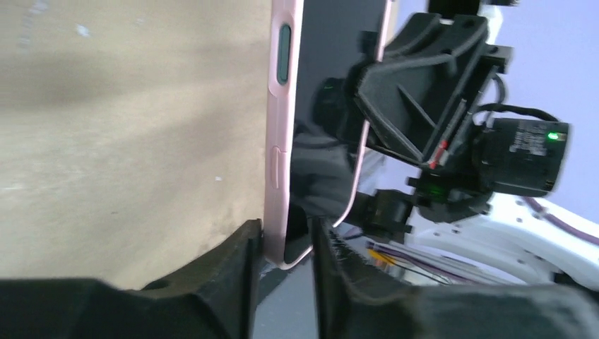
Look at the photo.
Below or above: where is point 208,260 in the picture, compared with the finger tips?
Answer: below
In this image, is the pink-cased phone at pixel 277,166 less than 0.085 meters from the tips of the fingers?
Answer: yes
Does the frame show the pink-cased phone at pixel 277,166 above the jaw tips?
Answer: yes
